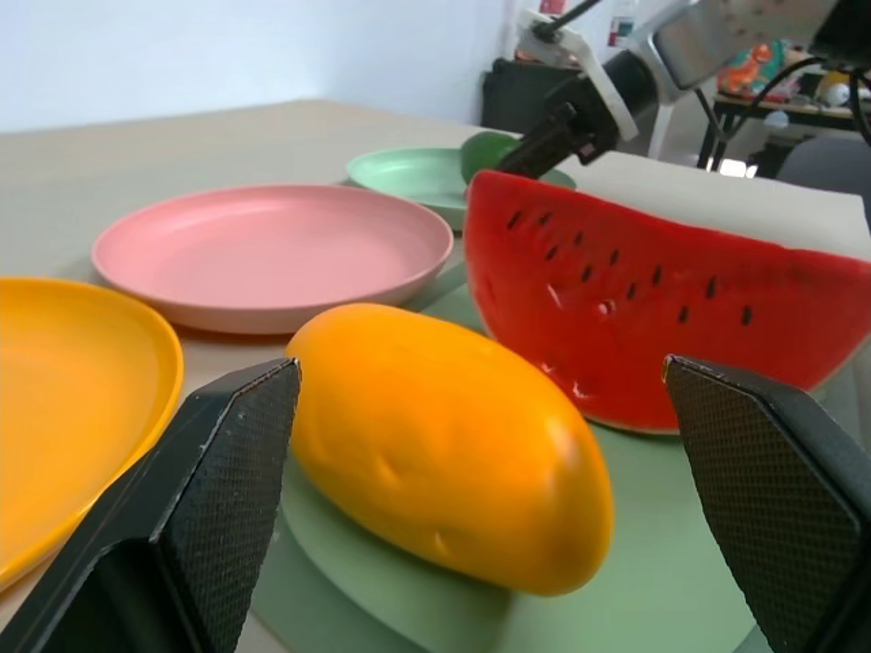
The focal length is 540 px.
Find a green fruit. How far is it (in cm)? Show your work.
Pixel: (482, 153)
Edge pixels: (461, 165), (510, 136)
Size in the image = sqrt((510 - 461)**2 + (165 - 136)**2) = 57 px
Physical size ~ 4.3 cm
Depth = focal length * physical size / size in the image = 540 * 4.3 / 57 = 40.7 cm
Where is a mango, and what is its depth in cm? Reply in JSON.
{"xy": [437, 438], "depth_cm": 11.8}
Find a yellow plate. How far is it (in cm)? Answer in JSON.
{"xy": [91, 370], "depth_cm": 21.3}
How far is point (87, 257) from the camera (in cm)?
32.2
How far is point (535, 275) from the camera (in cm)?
18.0
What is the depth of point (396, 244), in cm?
33.8
